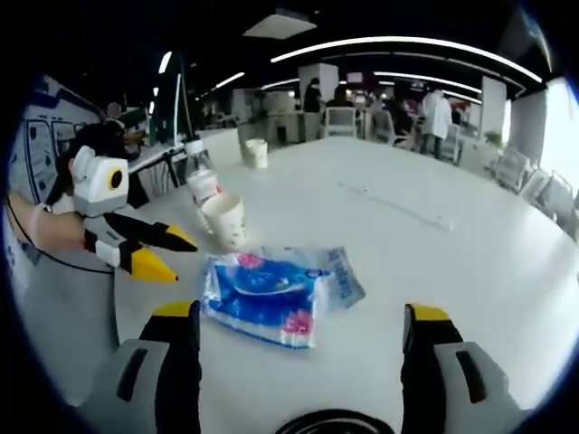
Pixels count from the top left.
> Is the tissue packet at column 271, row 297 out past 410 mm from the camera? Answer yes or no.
no
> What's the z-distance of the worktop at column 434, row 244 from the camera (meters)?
0.282 m
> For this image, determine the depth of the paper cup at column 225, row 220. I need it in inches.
10.5 in
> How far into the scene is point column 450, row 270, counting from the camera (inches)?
9.0 in
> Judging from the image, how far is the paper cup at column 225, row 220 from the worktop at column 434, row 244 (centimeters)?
35.6 cm
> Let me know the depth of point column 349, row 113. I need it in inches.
93.9 in
